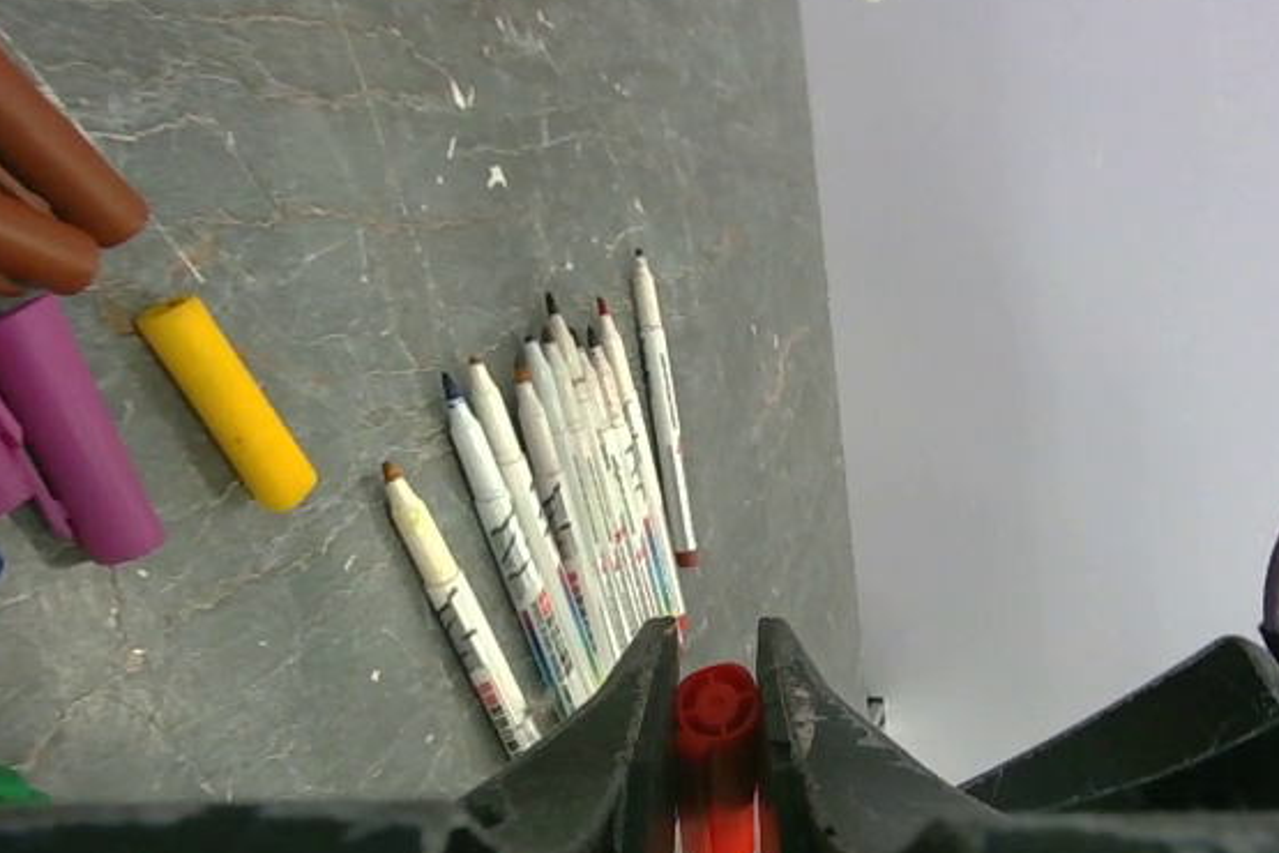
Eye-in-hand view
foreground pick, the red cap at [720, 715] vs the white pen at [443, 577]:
the red cap
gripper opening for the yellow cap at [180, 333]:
11 millimeters
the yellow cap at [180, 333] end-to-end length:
42 millimeters
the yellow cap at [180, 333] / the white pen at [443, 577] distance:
86 millimeters
